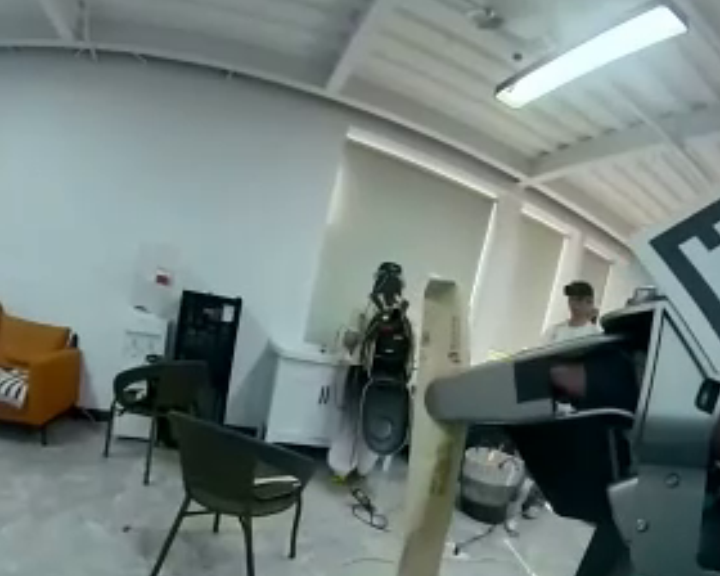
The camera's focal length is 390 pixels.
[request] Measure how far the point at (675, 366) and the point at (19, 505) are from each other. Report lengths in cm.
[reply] Approximately 212 cm.
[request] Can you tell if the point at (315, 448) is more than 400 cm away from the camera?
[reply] No.
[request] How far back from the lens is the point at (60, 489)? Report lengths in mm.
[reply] Approximately 1412 mm.
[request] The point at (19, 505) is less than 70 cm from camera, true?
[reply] No.
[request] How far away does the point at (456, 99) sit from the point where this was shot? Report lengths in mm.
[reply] Approximately 3019 mm.
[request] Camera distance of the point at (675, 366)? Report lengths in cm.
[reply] Approximately 12 cm.
